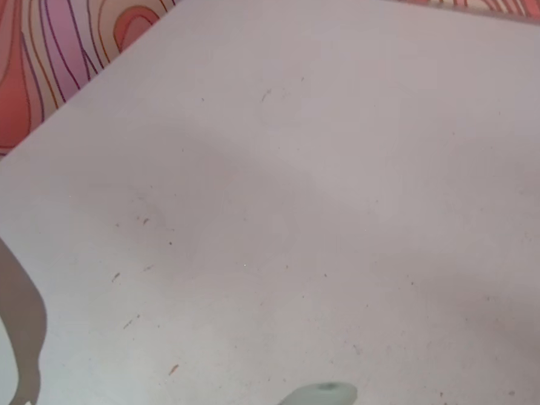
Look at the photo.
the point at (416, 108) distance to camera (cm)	43
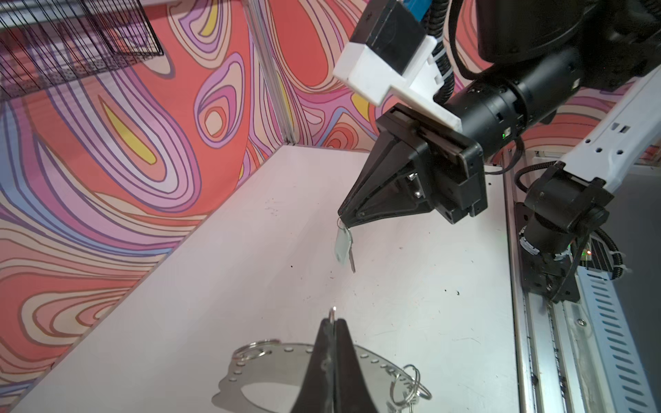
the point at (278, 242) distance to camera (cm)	54
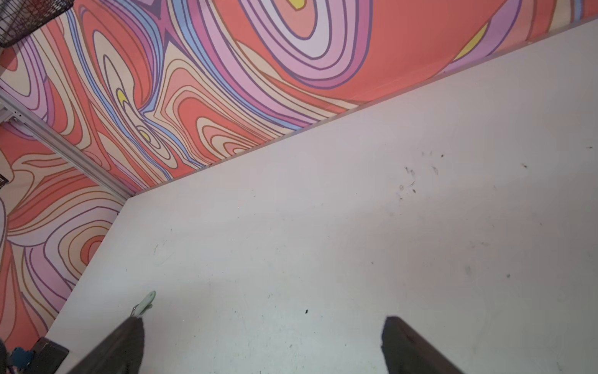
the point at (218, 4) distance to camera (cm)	41
